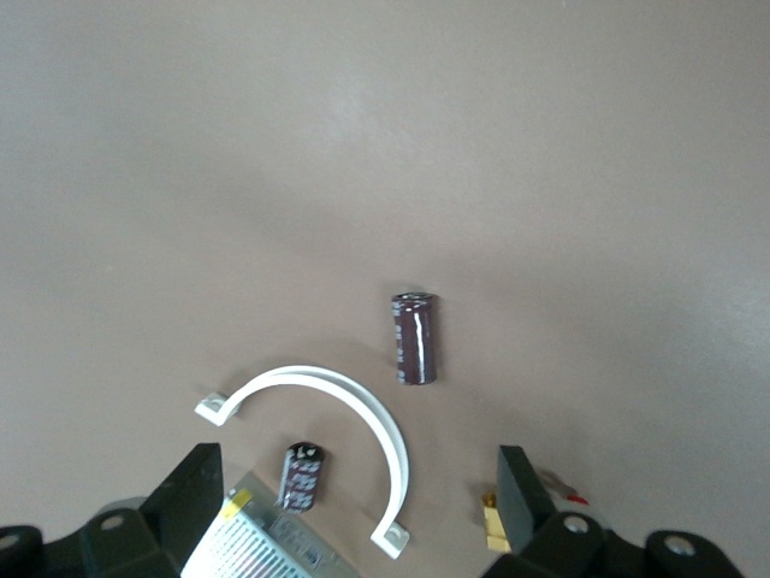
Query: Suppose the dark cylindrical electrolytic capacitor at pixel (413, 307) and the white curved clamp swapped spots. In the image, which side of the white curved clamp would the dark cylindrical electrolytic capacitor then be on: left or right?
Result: Left.
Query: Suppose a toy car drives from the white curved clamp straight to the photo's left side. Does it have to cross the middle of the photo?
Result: No.
